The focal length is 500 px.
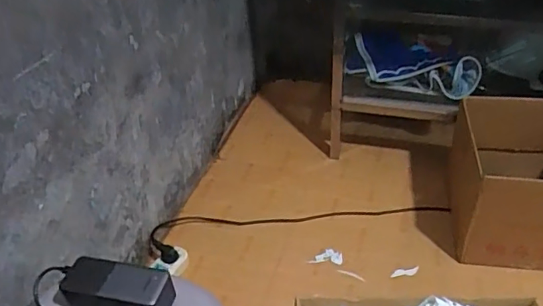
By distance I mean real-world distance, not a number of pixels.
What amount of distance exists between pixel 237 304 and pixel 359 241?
0.288 metres

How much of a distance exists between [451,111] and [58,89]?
795mm

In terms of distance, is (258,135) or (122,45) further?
(258,135)

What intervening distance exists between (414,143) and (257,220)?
47.6 cm

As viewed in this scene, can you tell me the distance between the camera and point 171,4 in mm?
976

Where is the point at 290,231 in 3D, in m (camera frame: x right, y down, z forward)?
(0.042, 0.173, 1.121)

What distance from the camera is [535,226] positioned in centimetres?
91.0

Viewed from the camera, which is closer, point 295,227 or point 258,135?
point 295,227

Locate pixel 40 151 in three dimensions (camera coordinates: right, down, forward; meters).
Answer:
(-0.333, -0.002, 0.751)

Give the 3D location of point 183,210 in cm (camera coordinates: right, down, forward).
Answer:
(-20.1, 13.2, 117.1)

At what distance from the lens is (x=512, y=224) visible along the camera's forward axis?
91.8 centimetres

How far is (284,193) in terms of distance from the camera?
1189 mm

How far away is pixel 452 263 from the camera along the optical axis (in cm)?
101.9

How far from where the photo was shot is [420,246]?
106.4cm

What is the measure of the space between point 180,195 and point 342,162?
410mm

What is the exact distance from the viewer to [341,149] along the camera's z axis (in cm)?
130.3

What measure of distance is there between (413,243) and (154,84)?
630 mm

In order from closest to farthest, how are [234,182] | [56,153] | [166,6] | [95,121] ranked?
1. [56,153]
2. [95,121]
3. [166,6]
4. [234,182]

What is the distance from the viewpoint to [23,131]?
2.372ft

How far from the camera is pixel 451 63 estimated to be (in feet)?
3.721

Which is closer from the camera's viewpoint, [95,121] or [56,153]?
[56,153]

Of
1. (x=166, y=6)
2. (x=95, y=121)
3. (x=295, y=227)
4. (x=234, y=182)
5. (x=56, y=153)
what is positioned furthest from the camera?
(x=234, y=182)

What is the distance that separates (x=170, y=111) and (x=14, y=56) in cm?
41.9
